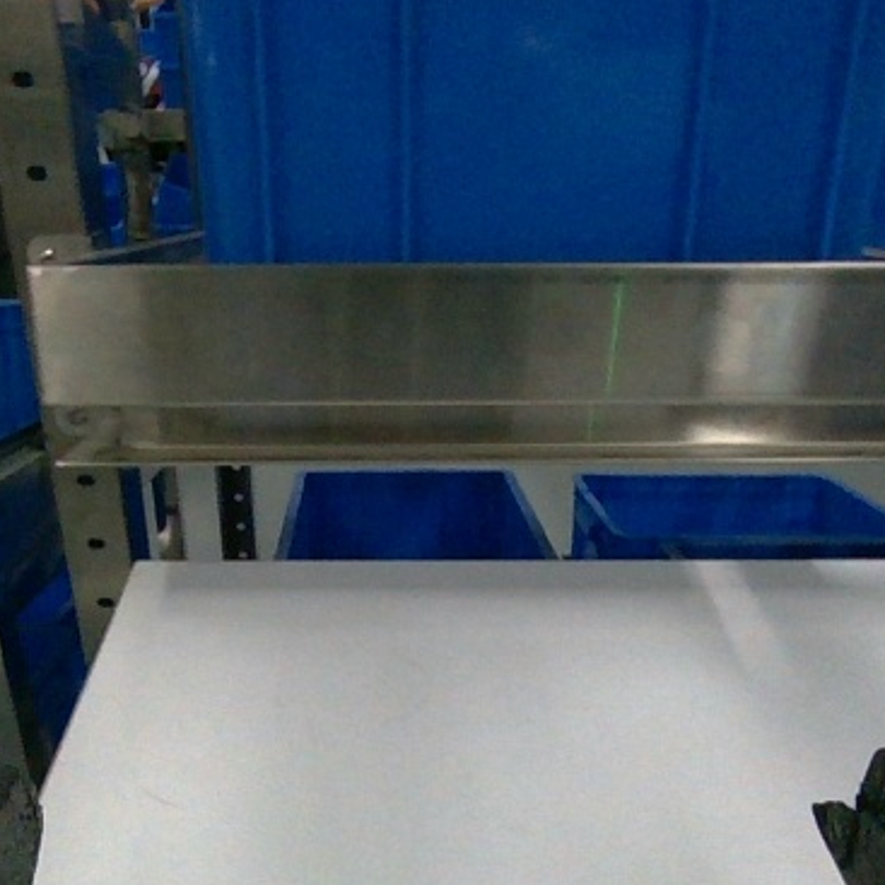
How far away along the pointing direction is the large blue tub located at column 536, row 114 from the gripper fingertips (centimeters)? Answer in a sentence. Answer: Moving straight along its axis, the tool tip reaches the level of the large blue tub located at column 536, row 114 after 42.8 cm.
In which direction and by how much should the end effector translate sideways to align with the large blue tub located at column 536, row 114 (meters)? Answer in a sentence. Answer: The side-to-side move that centers the gripper on the large blue tub located at column 536, row 114 is 0.073 m to the right.
